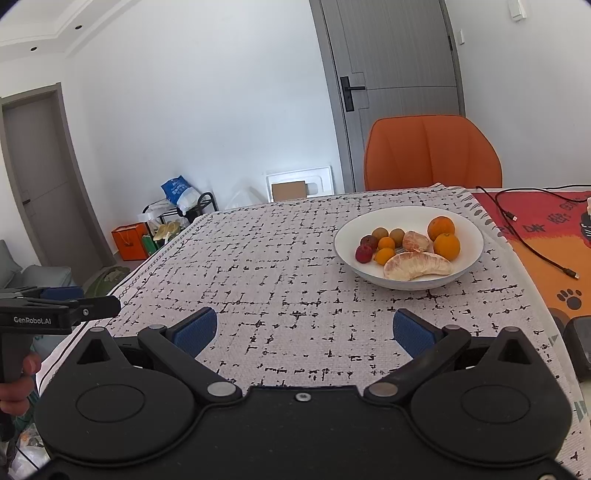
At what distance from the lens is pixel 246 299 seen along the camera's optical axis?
1.156ft

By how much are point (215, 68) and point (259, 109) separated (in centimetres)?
46.8

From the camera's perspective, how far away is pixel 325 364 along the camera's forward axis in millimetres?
239

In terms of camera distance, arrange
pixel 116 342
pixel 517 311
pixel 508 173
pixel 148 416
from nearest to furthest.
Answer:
pixel 148 416 → pixel 116 342 → pixel 517 311 → pixel 508 173

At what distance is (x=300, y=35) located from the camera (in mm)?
1392

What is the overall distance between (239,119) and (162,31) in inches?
41.44

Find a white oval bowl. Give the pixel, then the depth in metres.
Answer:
[469, 225], 0.336 metres

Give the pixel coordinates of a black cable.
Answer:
[532, 247]

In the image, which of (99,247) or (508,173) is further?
(99,247)

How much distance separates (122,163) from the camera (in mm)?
2040

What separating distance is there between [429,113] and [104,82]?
2672mm

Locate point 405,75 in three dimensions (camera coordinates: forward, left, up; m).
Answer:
(1.400, -0.636, 1.049)

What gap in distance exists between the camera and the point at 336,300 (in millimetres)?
318

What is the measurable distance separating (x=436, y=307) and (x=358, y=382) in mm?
124

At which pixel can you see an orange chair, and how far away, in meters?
(432, 151), 0.802 meters

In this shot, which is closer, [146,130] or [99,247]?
[146,130]

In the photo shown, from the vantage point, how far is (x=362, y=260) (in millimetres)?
362

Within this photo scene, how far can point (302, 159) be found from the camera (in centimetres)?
180.9

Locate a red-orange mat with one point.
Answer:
(547,236)

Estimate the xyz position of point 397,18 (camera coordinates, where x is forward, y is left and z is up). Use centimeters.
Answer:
(121.7, -58.8, 140.7)

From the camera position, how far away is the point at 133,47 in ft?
4.934
